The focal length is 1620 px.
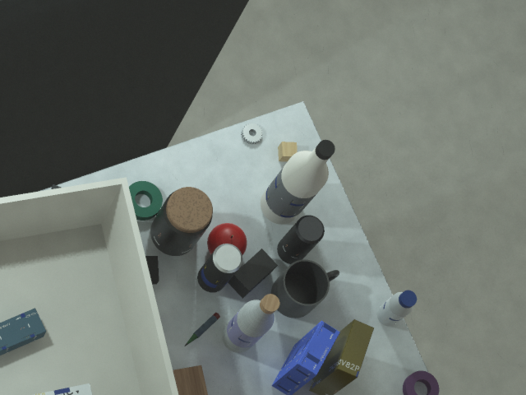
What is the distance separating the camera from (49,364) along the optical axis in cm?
278.4

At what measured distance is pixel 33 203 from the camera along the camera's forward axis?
267.2cm

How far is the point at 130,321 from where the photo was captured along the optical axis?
2.796 m

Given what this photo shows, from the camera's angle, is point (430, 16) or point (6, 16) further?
point (430, 16)

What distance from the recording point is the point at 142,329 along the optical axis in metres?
2.719

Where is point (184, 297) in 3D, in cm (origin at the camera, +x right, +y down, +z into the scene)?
(-14.0, 17.8, 288.7)

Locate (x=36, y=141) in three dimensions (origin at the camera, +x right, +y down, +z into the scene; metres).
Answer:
(-0.483, -0.120, 3.452)

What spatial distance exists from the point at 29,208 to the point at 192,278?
35.8 centimetres

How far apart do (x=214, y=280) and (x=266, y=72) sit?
138.7cm

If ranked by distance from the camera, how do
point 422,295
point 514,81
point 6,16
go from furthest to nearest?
point 514,81
point 422,295
point 6,16

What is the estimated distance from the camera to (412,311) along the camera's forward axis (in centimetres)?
402.2

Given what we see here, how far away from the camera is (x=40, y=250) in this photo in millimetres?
2846

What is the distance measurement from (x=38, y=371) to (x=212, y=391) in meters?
0.307

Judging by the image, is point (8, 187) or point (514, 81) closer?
point (8, 187)

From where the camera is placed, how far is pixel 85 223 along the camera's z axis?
9.385 feet

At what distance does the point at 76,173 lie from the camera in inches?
150.18

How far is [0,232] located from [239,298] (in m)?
0.446

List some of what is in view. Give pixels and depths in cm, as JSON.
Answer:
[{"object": "bottle", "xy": [250, 323], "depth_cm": 273.8}]
